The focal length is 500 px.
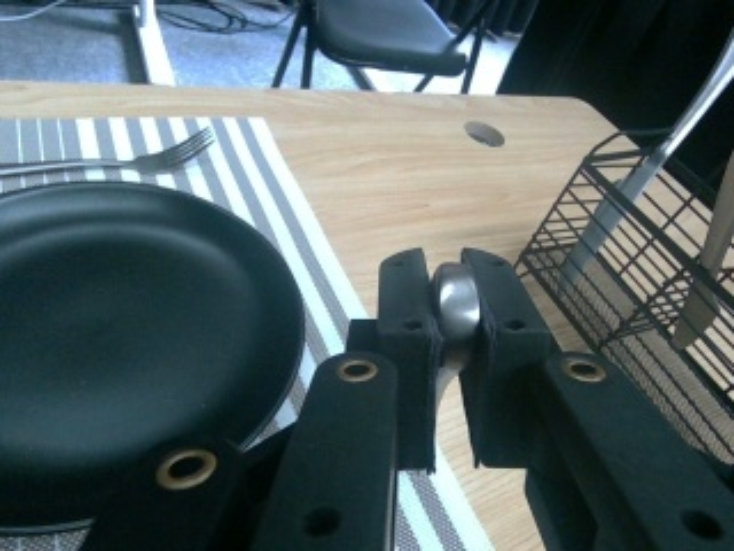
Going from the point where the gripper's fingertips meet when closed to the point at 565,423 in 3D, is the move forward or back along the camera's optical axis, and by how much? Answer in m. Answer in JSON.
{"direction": "back", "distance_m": 0.050}

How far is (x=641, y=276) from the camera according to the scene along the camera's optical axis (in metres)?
0.452

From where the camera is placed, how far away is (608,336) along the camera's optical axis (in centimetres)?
35.9

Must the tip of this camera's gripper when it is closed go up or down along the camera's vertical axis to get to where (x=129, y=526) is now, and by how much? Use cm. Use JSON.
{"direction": "down", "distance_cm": 1.8}

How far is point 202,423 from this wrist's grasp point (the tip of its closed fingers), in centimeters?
18.6

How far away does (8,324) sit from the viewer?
0.268 metres

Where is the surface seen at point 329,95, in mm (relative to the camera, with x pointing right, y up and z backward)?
(-39, 191, -529)

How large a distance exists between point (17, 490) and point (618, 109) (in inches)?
69.17

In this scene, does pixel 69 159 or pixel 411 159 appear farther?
pixel 411 159

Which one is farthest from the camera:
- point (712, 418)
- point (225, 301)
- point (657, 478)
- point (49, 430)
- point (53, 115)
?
point (53, 115)

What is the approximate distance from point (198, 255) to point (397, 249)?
151 mm

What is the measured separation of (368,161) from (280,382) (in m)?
0.263

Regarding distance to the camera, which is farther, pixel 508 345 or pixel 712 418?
pixel 712 418

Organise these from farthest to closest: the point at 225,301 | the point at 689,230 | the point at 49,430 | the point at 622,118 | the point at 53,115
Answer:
1. the point at 622,118
2. the point at 689,230
3. the point at 53,115
4. the point at 225,301
5. the point at 49,430

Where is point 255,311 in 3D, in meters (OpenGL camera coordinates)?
(-0.066, -0.021, -0.305)

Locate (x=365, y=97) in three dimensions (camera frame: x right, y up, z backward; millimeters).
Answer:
(0, 195, -547)

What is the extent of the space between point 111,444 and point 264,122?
1.036 ft

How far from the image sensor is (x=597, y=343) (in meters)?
0.375

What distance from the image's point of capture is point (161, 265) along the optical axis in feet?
1.039

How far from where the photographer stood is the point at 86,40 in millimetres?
1598

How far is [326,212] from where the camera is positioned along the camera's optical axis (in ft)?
1.329

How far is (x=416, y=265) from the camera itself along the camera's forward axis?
0.105 metres

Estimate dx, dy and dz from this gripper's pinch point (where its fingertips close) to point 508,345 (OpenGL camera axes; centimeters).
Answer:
(0.6, -0.3, 3.5)

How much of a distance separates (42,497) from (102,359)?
2.96 inches

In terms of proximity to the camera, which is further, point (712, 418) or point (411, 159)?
point (411, 159)

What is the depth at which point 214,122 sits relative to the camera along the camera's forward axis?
44.8cm

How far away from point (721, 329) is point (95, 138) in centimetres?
55.6
